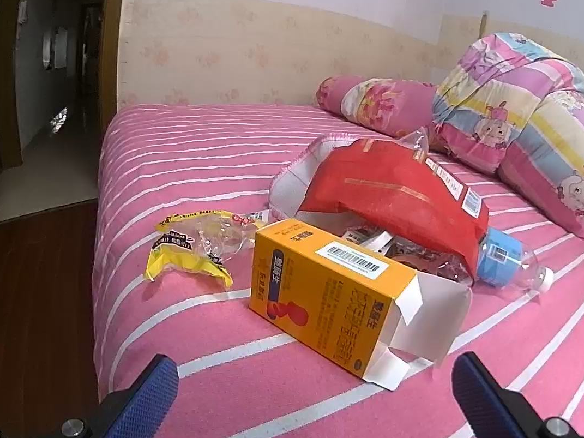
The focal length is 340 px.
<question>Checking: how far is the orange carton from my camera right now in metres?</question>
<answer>0.209 m</answer>
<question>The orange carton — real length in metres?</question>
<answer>0.157 m</answer>
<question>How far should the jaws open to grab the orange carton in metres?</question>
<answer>0.082 m</answer>
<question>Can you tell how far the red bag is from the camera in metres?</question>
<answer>0.312 m</answer>
